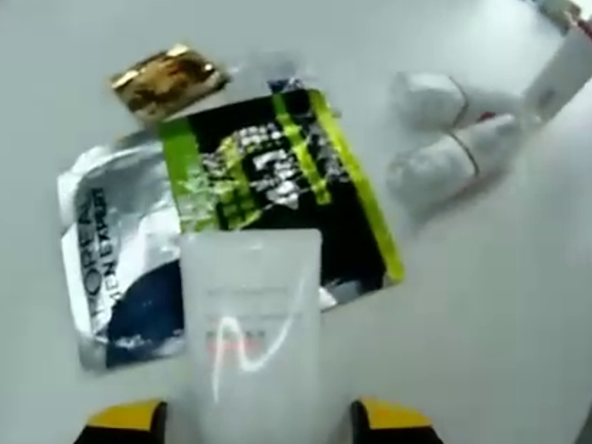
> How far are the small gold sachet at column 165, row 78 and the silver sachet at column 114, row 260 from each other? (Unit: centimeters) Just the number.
12.4
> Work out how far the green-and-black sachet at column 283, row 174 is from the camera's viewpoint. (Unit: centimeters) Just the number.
15.1
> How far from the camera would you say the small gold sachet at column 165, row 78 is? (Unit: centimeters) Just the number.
17.3
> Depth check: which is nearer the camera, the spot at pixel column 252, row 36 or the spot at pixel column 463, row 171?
spot at pixel column 463, row 171
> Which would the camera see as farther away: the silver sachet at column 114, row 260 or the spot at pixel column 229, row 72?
spot at pixel column 229, row 72
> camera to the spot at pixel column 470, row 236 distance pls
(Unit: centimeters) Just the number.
16.0
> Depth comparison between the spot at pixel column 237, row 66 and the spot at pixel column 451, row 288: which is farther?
spot at pixel column 237, row 66
